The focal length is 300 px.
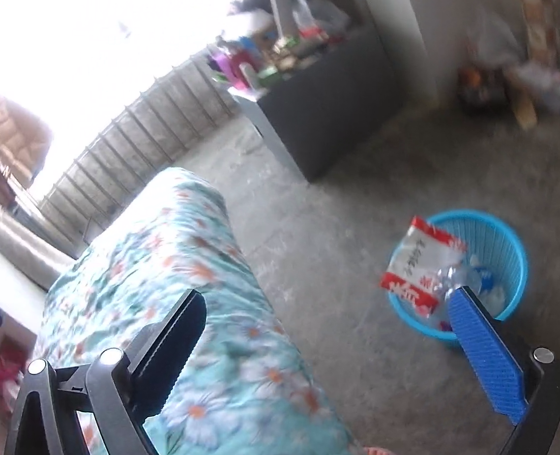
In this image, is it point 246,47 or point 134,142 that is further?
point 134,142

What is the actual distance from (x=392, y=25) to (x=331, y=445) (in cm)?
133.6

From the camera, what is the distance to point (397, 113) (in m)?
1.17

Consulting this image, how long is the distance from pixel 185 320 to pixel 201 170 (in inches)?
72.83

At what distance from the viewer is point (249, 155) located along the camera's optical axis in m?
1.61

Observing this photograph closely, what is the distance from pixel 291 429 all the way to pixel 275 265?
77.5 centimetres

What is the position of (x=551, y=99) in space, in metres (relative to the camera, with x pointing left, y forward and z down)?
(-0.962, 0.678, -0.464)

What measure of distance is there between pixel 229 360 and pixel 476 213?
1.580ft

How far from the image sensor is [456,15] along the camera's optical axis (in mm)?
835

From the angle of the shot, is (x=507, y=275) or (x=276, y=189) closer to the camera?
(x=507, y=275)

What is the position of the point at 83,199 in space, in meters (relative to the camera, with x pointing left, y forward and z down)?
(1.672, 2.135, -0.202)

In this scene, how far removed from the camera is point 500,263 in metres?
0.46

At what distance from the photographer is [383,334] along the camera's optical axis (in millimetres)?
652

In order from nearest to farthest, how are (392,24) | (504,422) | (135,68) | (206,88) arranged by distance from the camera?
(504,422) → (392,24) → (135,68) → (206,88)

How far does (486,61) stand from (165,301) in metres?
1.33

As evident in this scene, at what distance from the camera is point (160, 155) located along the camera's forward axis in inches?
87.31

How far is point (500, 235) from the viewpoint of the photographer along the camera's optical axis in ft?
1.42

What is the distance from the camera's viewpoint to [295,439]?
20.3 cm

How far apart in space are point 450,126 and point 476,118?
0.11m

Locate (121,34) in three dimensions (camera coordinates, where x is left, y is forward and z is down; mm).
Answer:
(1273, 1702, -1392)

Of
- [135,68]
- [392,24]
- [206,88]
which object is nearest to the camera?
[392,24]

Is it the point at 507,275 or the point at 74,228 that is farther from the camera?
the point at 74,228

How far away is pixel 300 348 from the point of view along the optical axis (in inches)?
29.49
